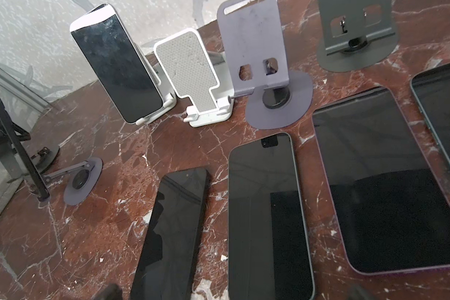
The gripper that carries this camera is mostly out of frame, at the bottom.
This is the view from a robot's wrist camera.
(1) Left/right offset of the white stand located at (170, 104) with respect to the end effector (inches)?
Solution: left by 3.6 inches
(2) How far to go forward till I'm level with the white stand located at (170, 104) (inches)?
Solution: 12.5 inches
